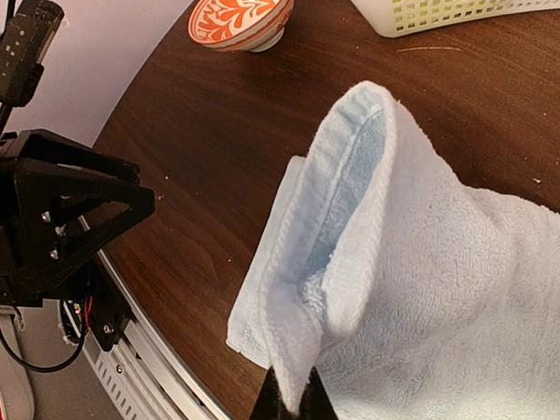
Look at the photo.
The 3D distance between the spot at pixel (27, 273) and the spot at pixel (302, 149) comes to 21.1 cm.
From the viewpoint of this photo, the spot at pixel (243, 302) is 23.3 cm away.
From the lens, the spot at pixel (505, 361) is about 13.2 cm away.
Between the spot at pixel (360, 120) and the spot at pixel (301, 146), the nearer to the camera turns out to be the spot at pixel (360, 120).
